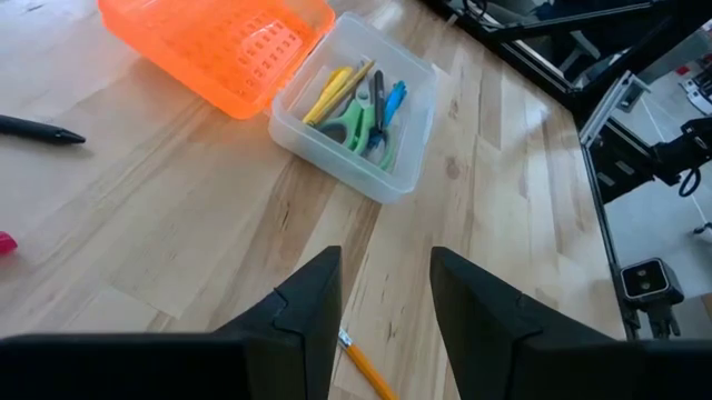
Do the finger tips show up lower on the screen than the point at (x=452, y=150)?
Yes.

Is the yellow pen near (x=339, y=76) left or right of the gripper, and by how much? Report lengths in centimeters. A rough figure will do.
Looks like 3 centimeters to the left.

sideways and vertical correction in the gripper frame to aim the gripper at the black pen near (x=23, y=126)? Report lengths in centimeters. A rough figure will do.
You'd move 20 centimeters to the left and 3 centimeters up.

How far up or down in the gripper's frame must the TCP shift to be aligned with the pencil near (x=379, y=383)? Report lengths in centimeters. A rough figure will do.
The TCP, moving up or down in the gripper frame to center on the pencil near (x=379, y=383), needs to go 13 centimeters down.

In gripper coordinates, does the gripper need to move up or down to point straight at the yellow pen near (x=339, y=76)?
The gripper should go up.

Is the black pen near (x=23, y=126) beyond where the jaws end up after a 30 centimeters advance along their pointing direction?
No.

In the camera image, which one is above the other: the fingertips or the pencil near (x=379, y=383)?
In the camera image, the fingertips are above the pencil near (x=379, y=383).

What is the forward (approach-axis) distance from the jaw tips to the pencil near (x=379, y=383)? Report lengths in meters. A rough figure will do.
Roughly 0.08 meters.

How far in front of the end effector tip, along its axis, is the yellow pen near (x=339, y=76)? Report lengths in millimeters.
Roughly 295 millimeters.

